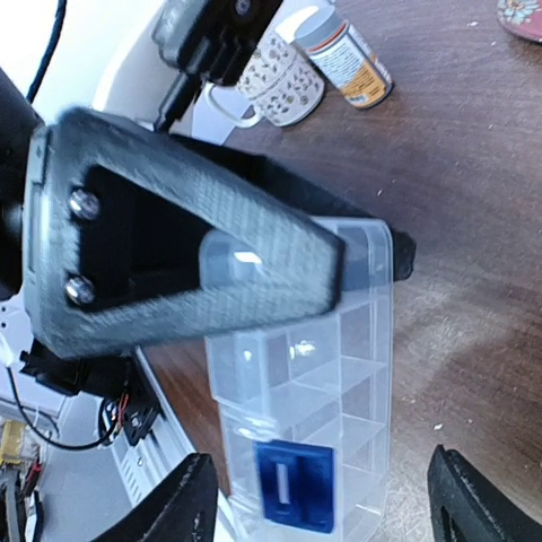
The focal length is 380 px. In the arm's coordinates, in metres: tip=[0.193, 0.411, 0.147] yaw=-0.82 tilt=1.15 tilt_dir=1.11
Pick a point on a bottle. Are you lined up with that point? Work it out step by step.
Bottle: at (331, 42)
Spot straight below the gripper: (322, 473)
Offset right in the picture ≈ -0.007 m (measured in the arm's xy plane; from this camera angle, the point appears right of the landing spot)
Offset up in the picture ≈ 0.346 m
Picture right, in the arm's axes = (cos(yaw), sin(yaw)) = (cos(-0.82), sin(-0.82)) = (0.682, -0.731)
Picture up, in the arm's axes = (-sin(yaw), cos(yaw)) = (0.731, 0.682)
Move = offset right × picture right + offset up × picture up = -0.007 × (0.682, -0.731) + 0.346 × (0.731, 0.682) = (0.248, 0.241) m
New position = tip + move = (0.193, 0.411) + (0.248, 0.241) = (0.441, 0.652) m
Length of the move = √(0.248² + 0.241²) = 0.346 m
Lined up (within 0.02 m)? 0.346 ≥ 0.02, so no
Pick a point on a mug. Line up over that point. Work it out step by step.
Mug: at (279, 84)
Spot straight below the gripper: (322, 473)
Offset right in the picture ≈ -0.099 m
Offset up in the picture ≈ 0.404 m
Picture right, in the arm's axes = (cos(yaw), sin(yaw)) = (cos(-0.82), sin(-0.82)) = (0.682, -0.731)
Picture up, in the arm's axes = (-sin(yaw), cos(yaw)) = (0.731, 0.682)
Move = offset right × picture right + offset up × picture up = -0.099 × (0.682, -0.731) + 0.404 × (0.731, 0.682) = (0.228, 0.348) m
New position = tip + move = (0.193, 0.411) + (0.228, 0.348) = (0.421, 0.759) m
Length of the move = √(0.228² + 0.348²) = 0.416 m
Lined up already (within 0.02 m)? 0.416 ≥ 0.02, so no
